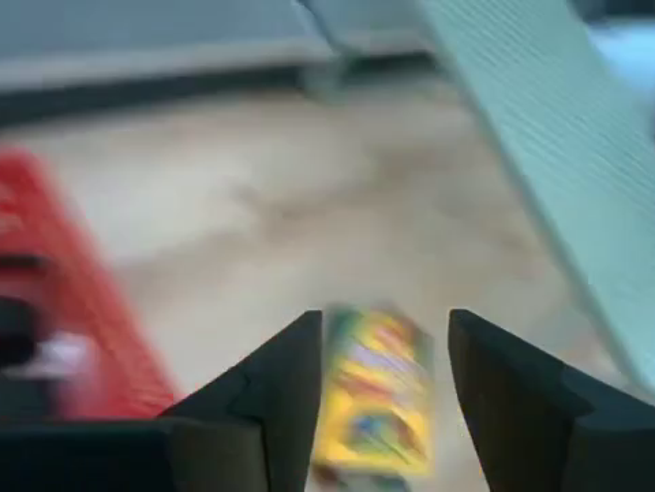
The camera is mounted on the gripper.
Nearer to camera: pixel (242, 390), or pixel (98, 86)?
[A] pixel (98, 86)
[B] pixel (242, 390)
B
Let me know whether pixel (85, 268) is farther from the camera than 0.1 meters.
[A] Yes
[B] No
A
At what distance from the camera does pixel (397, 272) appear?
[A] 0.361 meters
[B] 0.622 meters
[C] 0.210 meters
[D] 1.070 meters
A
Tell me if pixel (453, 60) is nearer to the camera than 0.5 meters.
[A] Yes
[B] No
A
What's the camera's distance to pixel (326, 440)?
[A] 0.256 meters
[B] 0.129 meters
A
